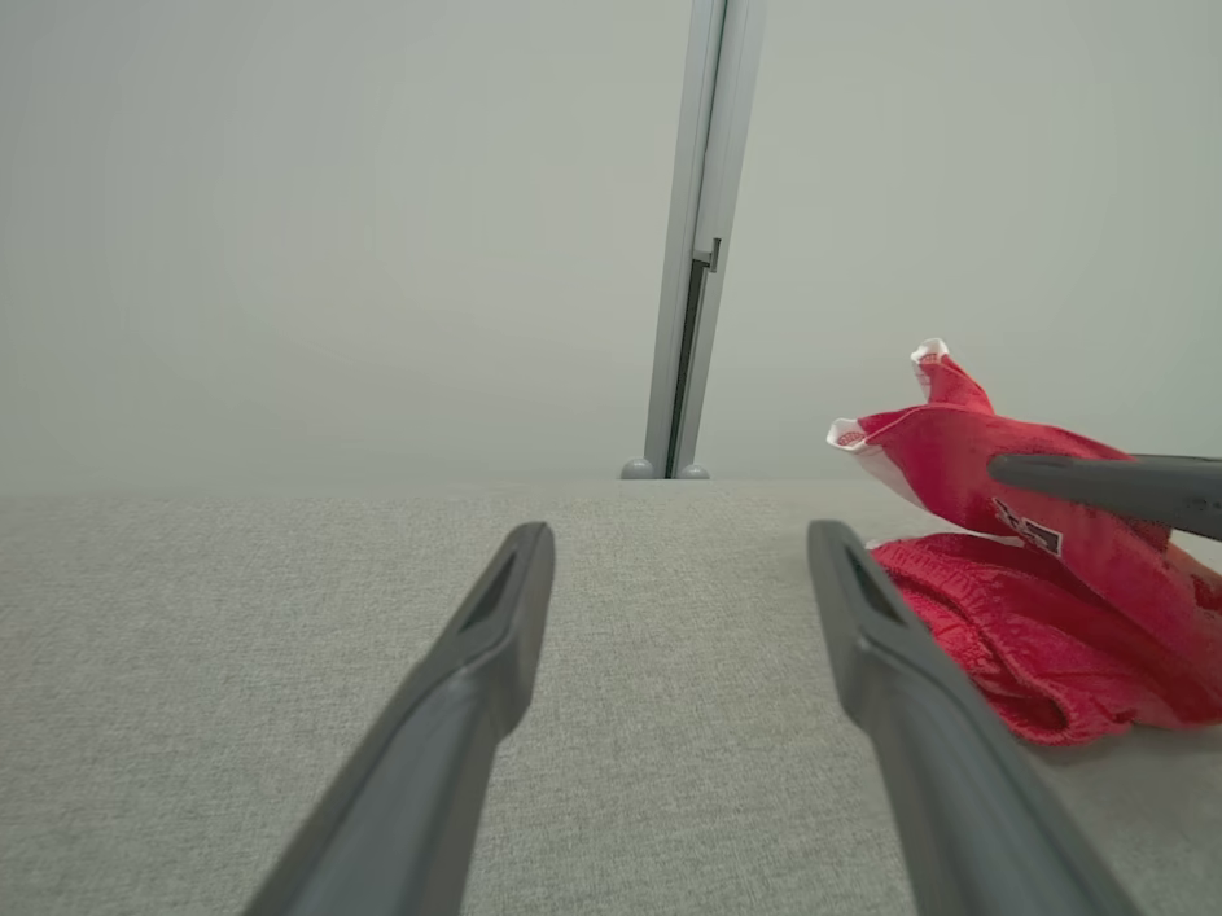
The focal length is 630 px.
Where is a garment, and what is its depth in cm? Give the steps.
Location: (1034, 635)
Opposite edges: (915, 405), (1182, 728)
Apparent size = √((1182 − 915)² + (728 − 405)²) = 419 px
True size ≈ 17.7 cm
Distance from the camera = focal length × true size / apparent size = 630 × 17.7 / 419 = 26.6 cm
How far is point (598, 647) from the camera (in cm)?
27.6
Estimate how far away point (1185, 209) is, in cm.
76.0
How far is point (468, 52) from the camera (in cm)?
53.8
